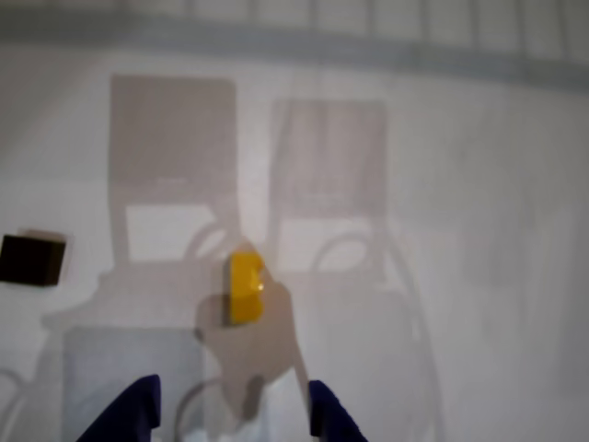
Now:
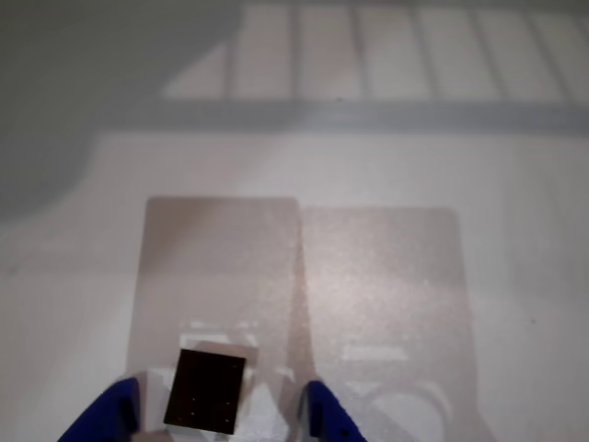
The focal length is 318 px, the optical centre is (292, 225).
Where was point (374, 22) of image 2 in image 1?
out of view
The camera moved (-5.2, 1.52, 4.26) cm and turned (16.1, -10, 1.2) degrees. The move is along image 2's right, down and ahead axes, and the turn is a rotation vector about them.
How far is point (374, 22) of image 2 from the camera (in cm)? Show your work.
In image 1: out of view, so can't triangulate
Depth: about 16.8 cm
